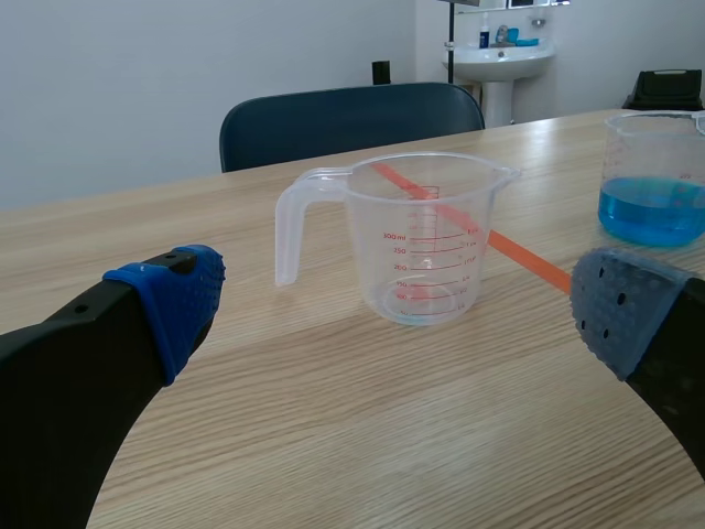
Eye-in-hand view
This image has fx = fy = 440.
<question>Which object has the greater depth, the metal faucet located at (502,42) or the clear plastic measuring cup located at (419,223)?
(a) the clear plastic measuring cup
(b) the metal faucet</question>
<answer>(b) the metal faucet</answer>
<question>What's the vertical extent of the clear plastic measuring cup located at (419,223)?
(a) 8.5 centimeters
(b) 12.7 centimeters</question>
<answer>(a) 8.5 centimeters</answer>
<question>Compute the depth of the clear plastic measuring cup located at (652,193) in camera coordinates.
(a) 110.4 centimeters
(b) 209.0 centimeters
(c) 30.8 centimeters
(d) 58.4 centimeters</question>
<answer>(c) 30.8 centimeters</answer>
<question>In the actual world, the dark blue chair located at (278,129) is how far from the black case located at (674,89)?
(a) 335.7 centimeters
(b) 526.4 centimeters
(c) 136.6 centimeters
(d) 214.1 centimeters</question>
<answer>(d) 214.1 centimeters</answer>
